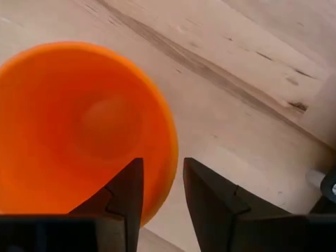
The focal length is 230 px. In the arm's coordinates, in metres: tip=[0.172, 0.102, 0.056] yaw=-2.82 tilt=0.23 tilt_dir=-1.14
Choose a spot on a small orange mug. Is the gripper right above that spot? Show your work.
Small orange mug: at (63, 133)
Spot straight below the gripper: (167, 166)
Gap right in the picture: about -0.072 m
Gap up in the picture: about 0.006 m
Picture right, in the arm's axes = (cos(yaw), sin(yaw)) = (cos(-2.82), sin(-2.82)) = (-0.949, -0.316)
Picture up, in the arm's axes = (-sin(yaw), cos(yaw)) = (0.316, -0.949)
Move = gap right * picture right + gap up * picture up = -0.072 * (-0.949, -0.316) + 0.006 * (0.316, -0.949) = (0.070, 0.017) m
Goal = tip + move = (0.172, 0.102) + (0.070, 0.017) = (0.242, 0.119) m
Length of the move = sqrt(0.070^2 + 0.017^2) = 0.072 m
Lined up (within 0.02 m)? 0.072 >= 0.02, so no
